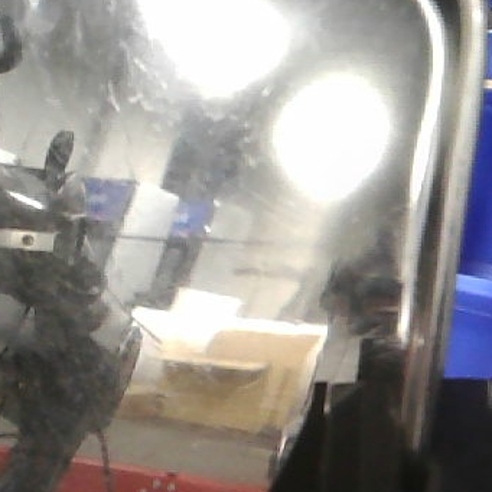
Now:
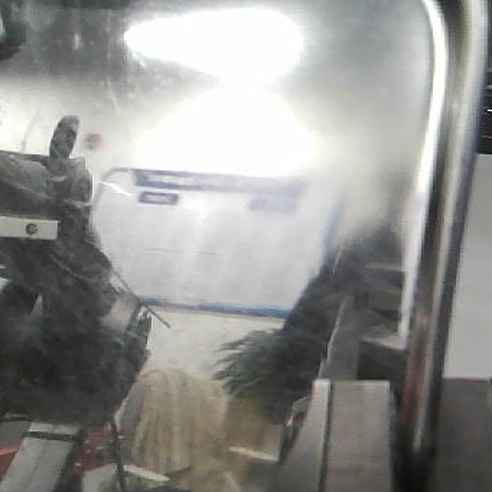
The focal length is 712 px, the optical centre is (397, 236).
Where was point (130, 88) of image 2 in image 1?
[131, 92]
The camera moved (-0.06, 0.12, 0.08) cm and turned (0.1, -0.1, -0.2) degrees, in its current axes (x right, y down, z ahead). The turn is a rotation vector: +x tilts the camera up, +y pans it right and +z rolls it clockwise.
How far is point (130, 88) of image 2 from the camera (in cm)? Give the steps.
Same point in image 1: (131, 92)
Lens distortion: small
Corrected for the turn = (131, 92) rotated by (-0.1, 0.1, 0.2) degrees = (133, 92)
Shift in y = 92 − 88 = 4 px, too small to triangulate
Depth ≈ 16.9 cm
